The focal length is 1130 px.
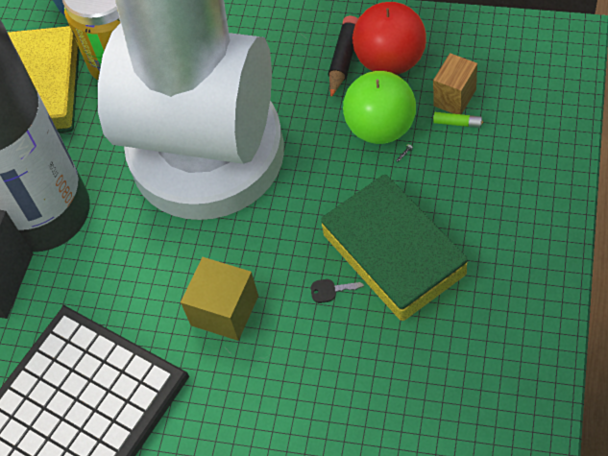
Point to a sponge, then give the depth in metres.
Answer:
[394, 247], 0.954 metres

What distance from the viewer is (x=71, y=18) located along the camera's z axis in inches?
41.01

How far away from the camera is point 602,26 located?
3.560 ft

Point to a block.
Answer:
(454,84)

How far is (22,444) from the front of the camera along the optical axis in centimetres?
91.2

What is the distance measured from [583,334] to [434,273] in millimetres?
132

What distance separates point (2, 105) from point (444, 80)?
394mm

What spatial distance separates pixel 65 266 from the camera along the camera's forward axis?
1.011 m

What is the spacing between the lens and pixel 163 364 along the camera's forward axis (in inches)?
36.91

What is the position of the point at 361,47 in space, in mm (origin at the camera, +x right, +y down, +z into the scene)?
(53, -167, 1045)

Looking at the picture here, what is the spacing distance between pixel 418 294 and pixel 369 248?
0.060m

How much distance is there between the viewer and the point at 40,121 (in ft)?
2.995

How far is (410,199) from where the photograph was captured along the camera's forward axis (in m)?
0.977

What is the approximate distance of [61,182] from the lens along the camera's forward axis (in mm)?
971

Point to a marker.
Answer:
(342,54)

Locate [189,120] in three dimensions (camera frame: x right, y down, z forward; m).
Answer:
(-0.093, -0.088, 0.921)
